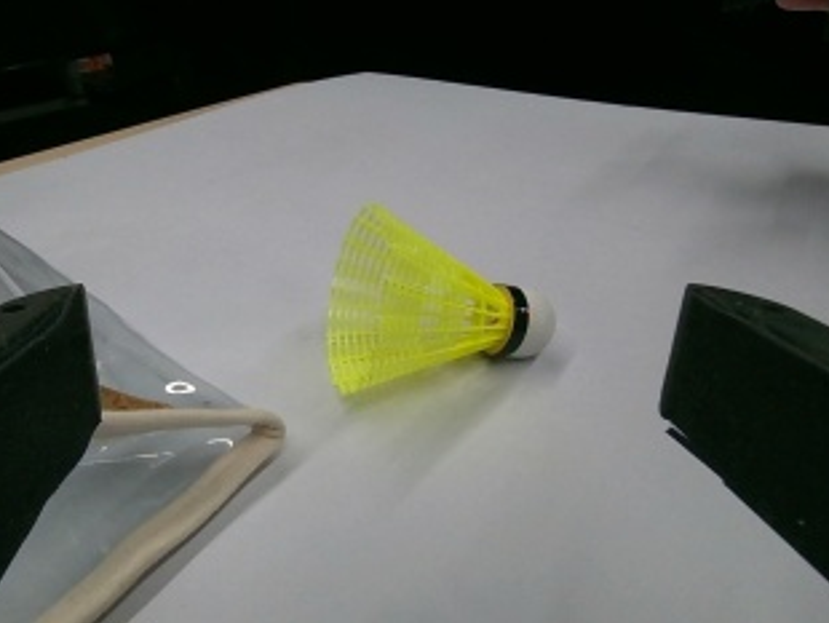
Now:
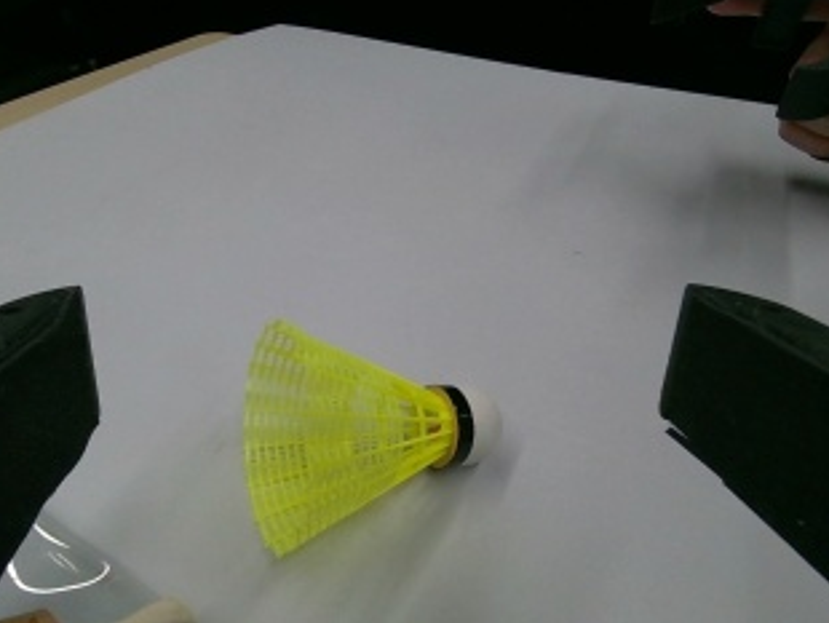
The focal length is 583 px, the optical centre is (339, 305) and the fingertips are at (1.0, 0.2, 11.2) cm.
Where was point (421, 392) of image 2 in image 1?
[487, 288]
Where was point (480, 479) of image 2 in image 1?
[534, 373]
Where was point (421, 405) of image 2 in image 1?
[485, 298]
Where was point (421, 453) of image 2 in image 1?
[478, 338]
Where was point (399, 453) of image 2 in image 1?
[459, 335]
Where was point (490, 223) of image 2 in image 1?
[553, 207]
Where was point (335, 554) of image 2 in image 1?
[401, 410]
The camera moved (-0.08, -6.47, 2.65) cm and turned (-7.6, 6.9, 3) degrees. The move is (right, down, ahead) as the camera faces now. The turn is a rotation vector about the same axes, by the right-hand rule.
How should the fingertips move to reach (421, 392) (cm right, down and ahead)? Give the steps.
Match in image 1: (487, 288)
Lens distortion: small
Without the rotation = (487, 288) rotated by (7.6, -6.9, -3) degrees = (412, 205)
Disparity in y = 205 - 392 = -187 px
Pixels from centre = 205 - 305 = -100 px
Depth = (focal length * move down - pixels from centre * move ahead) / disparity = (583 * (-6.47) - (-100) * 2.65) / (-187) = (-3772.01 - (-265)) / (-187) = -3507.01 / (-187) = 18.8 cm
Right of the camera = (x - centre x) * depth / focal length = (421 - 339) * 18.8 / 583 = 2.6 cm
Down from the camera = (y - centre y) * depth / focal length = (392 - 305) * 18.8 / 583 = 2.8 cm
Offset = (right, down, depth) - fingertips = (2.6, 2.8, 18.8) - (1.0, 0.2, 11.2) = (1.6, 2.6, 7.6) cm
Between the fingers? no
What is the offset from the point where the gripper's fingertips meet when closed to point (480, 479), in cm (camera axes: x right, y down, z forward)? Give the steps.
Match in image 1: (534, 373)
Lens distortion: small
Without the rotation = (534, 373) rotated by (7.6, -6.9, -3) degrees = (459, 286)
Disparity in y = 286 - 479 = -193 px
Pixels from centre = 286 - 305 = -19 px
Depth = (focal length * move down - pixels from centre * move ahead) / disparity = (583 * (-6.47) - (-19) * 2.65) / (-193) = (-3772.01 - (-50.35)) / (-193) = -3721.66 / (-193) = 19.3 cm
Right of the camera = (x - centre x) * depth / focal length = (480 - 339) * 19.3 / 583 = 4.7 cm
Down from the camera = (y - centre y) * depth / focal length = (479 - 305) * 19.3 / 583 = 5.8 cm
Offset = (right, down, depth) - fingertips = (4.7, 5.8, 19.3) - (1.0, 0.2, 11.2) = (3.7, 5.6, 8.1) cm
Between the fingers? no
